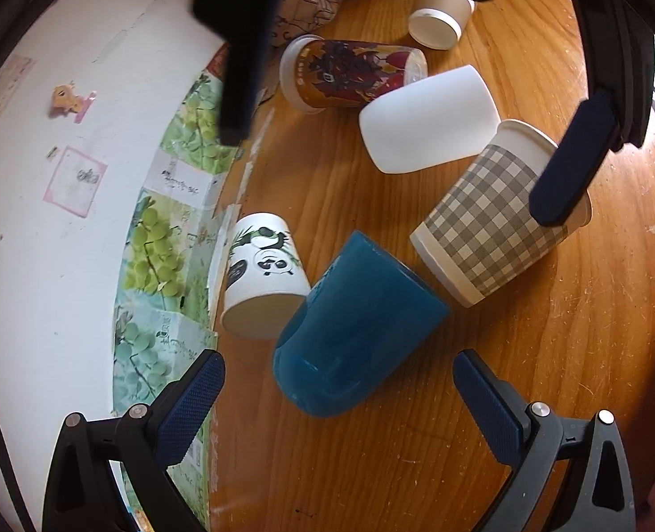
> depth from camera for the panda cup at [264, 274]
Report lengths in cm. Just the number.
17.5
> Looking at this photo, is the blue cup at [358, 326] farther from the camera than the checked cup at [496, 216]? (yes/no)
yes
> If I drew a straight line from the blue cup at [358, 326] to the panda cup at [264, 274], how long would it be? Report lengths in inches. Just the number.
3.0
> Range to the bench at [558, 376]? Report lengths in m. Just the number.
0.105
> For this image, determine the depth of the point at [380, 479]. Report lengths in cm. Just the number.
14.8
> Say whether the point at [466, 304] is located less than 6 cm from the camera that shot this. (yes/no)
no
